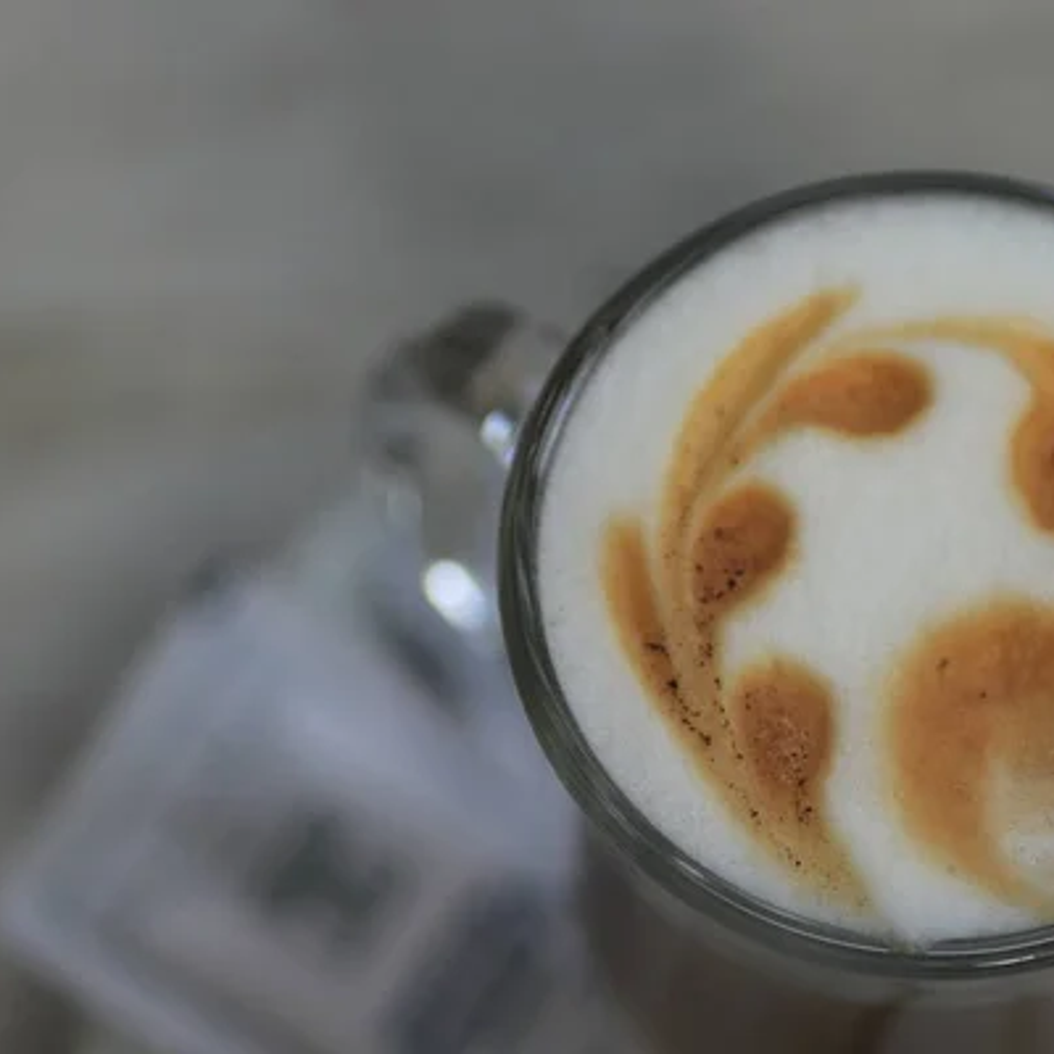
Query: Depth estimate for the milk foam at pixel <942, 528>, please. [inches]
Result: The depth of the milk foam at pixel <942, 528> is 10.0 inches.
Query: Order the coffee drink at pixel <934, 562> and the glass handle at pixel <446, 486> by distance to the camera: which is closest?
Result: Checking the coffee drink at pixel <934, 562> against the glass handle at pixel <446, 486>, the one with less depth is the coffee drink.
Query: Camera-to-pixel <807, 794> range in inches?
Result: Relative to the camera, pixel <807, 794> sits at a depth of 9.7 inches.
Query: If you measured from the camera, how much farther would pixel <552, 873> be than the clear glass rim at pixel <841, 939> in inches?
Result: Along the optical axis, pixel <552, 873> is offset behind the clear glass rim at pixel <841, 939> by 3.5 inches.
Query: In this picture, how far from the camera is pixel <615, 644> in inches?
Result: The camera's distance to pixel <615, 644> comes out to 10.0 inches.
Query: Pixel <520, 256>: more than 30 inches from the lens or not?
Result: Nope.
